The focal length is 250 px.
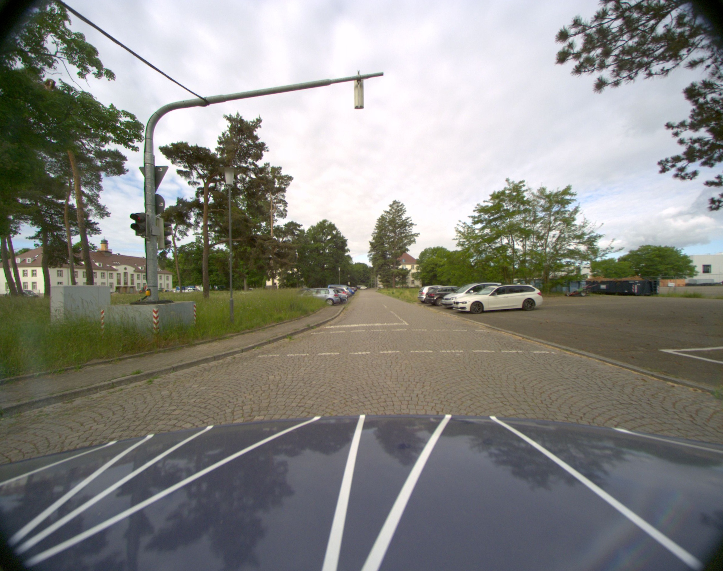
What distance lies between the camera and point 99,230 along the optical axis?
136ft

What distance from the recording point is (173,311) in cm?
681

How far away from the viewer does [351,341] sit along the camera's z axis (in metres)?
7.63

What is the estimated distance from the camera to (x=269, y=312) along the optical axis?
1085 cm

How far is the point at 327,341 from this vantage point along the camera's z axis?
25.9ft

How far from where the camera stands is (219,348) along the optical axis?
7.03 meters

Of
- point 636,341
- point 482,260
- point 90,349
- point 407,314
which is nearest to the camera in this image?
point 90,349

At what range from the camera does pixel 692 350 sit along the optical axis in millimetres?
5874

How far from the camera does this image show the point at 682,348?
20.1 ft

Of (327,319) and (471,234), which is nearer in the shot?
(327,319)

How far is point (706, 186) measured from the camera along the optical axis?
26.2 feet

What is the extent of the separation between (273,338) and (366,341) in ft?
10.2

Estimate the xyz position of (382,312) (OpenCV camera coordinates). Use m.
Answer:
(1.20, 1.53, 15.77)

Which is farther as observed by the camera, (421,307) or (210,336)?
(421,307)

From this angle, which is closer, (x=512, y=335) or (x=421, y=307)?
(x=512, y=335)

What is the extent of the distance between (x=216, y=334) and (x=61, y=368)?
317 cm

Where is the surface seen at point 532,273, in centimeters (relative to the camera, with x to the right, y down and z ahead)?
(1528, -135, 2294)

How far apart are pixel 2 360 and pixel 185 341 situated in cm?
283

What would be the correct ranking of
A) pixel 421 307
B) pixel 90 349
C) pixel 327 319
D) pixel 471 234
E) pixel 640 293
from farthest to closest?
pixel 640 293
pixel 471 234
pixel 421 307
pixel 327 319
pixel 90 349

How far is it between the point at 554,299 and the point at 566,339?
1718 centimetres

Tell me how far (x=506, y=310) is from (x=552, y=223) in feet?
49.1

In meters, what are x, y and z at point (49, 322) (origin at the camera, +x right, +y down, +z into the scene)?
(-6.78, 0.74, 5.49)

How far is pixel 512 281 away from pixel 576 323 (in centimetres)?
1452
